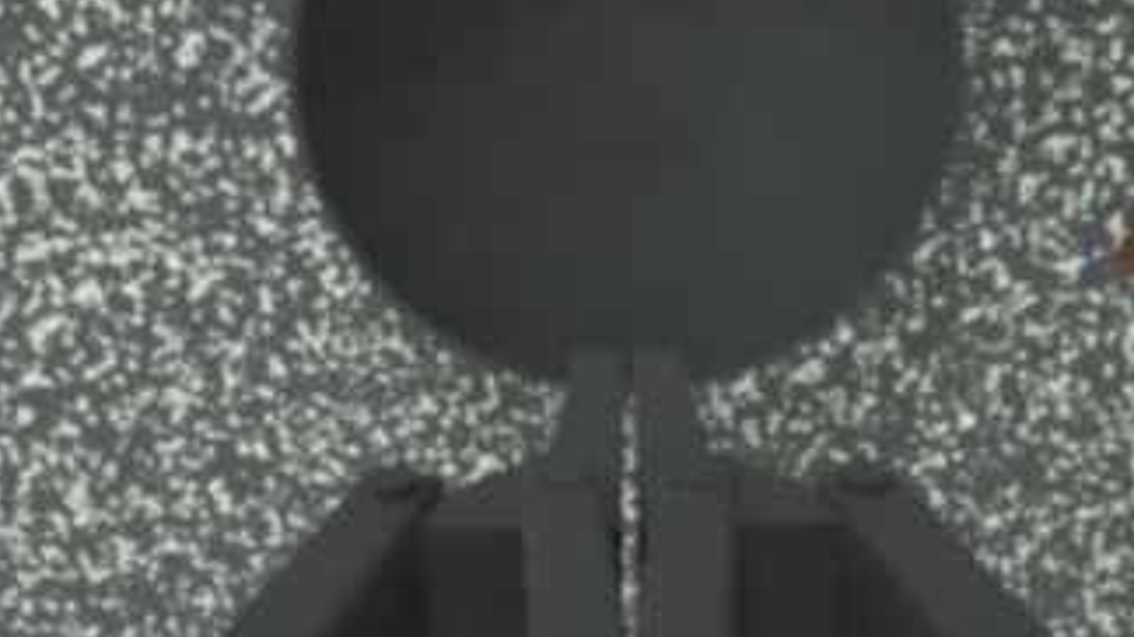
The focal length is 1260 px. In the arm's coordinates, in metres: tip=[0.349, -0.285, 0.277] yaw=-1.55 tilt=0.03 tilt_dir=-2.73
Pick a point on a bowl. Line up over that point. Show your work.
Bowl: pixel (624, 54)
Spot straight below the gripper: (614, 6)
Offset right in the image ≈ 0.003 m
Offset up in the image ≈ -0.015 m
Image right, in the arm's axes = (cos(yaw), sin(yaw)) = (cos(-1.55), sin(-1.55)) = (0.021, -1.000)
Image up, in the arm's axes = (-sin(yaw), cos(yaw)) = (1.000, 0.021)
Move = offset right × image right + offset up × image up = 0.003 × (0.021, -1.000) + (-0.015) × (1.000, 0.021) = (-0.015, -0.003) m
Goal = tip + move = (0.349, -0.285) + (-0.015, -0.003) = (0.334, -0.288) m
Distance to move = √((-0.015)² + (-0.003)²) = 0.015 m
Lined up already (within 0.02 m)? 0.015 < 0.02, so yes
